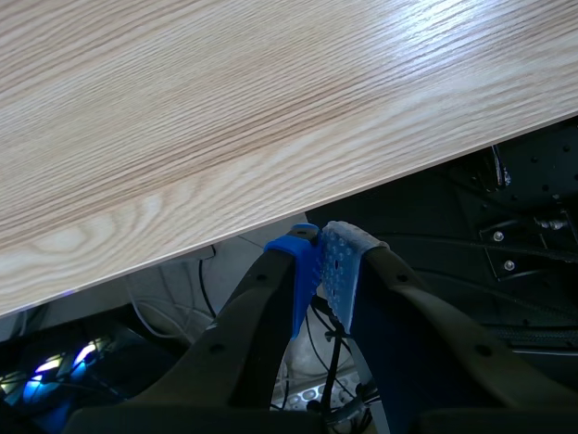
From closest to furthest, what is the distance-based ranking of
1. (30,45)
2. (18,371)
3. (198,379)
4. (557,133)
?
(198,379) < (30,45) < (557,133) < (18,371)

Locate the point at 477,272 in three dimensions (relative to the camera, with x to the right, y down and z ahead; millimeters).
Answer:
(188, 55, 359)

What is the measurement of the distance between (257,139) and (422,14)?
0.099 m

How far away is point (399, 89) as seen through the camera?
17.3cm

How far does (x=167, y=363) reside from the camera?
78.6 cm

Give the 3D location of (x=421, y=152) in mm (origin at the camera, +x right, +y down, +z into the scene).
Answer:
(62, -30, 170)

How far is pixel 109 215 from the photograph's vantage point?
0.202 m

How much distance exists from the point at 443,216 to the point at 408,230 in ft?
0.120

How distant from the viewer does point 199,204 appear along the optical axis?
191 mm

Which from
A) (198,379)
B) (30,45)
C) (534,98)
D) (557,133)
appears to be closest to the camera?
(198,379)

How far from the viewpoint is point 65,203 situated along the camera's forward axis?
20.8cm

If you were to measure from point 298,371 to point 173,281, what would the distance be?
0.359 metres

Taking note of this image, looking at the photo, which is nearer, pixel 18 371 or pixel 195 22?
pixel 195 22

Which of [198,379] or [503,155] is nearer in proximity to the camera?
[198,379]

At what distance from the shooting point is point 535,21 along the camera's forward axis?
162 millimetres

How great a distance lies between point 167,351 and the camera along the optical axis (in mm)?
790

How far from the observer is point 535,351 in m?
0.289

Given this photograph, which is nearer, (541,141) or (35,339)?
(541,141)

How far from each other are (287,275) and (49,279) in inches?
6.98

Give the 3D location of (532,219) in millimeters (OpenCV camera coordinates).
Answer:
(232, 2, 342)

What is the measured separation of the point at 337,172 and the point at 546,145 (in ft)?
0.933

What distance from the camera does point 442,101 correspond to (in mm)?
169

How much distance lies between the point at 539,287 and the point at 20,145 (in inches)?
17.06
